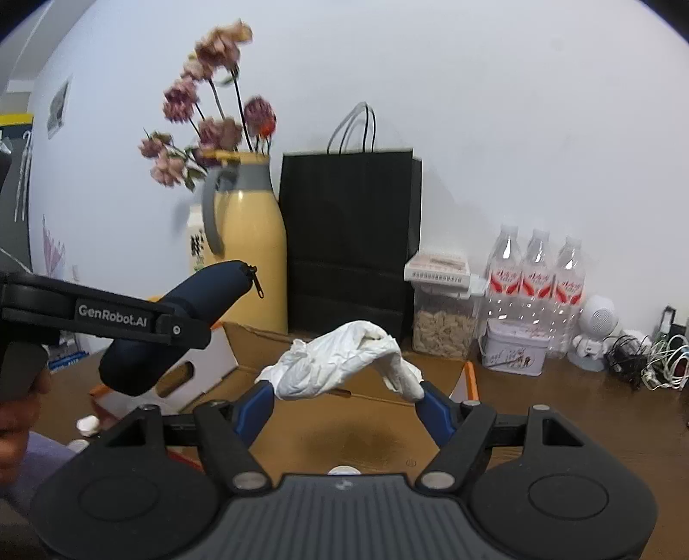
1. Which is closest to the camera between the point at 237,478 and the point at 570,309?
the point at 237,478
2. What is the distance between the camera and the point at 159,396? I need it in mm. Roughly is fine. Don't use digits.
three hundred millimetres
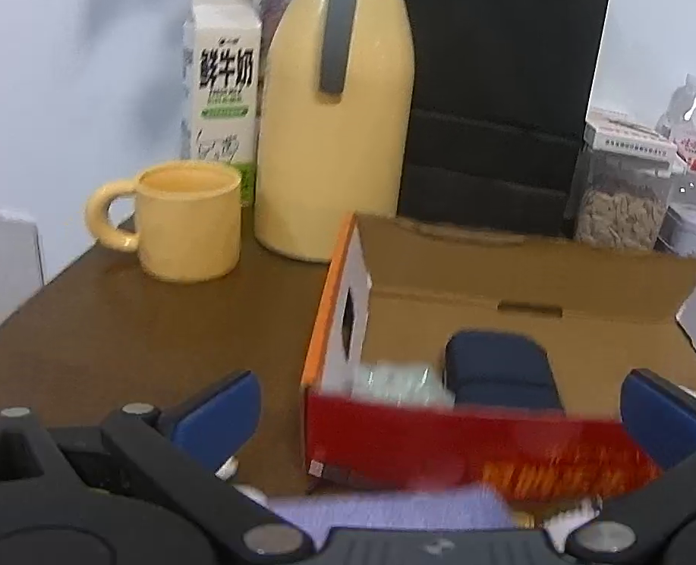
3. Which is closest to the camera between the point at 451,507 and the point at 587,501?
the point at 451,507
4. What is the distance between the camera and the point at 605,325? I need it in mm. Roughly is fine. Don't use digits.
four hundred fifty-four millimetres
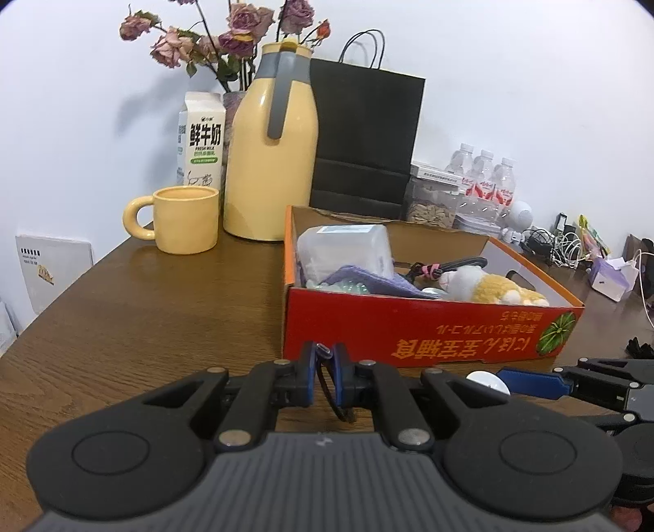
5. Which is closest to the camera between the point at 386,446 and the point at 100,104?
the point at 386,446
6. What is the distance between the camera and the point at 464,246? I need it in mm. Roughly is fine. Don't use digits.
four hundred fifty-one millimetres
